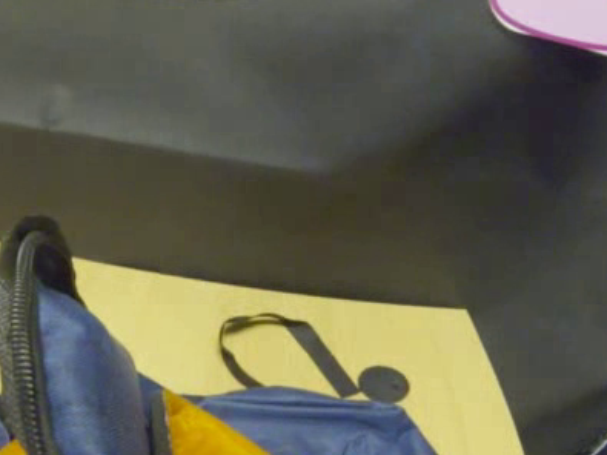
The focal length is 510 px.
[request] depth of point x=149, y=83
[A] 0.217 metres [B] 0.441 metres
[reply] [B]
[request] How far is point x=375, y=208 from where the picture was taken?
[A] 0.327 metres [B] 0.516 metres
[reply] [B]
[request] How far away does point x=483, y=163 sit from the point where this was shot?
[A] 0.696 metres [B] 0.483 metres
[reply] [B]
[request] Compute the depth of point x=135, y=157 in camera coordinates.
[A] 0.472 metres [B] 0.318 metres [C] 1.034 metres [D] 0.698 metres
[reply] [A]
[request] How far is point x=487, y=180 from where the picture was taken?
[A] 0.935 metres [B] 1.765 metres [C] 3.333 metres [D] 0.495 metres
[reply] [D]
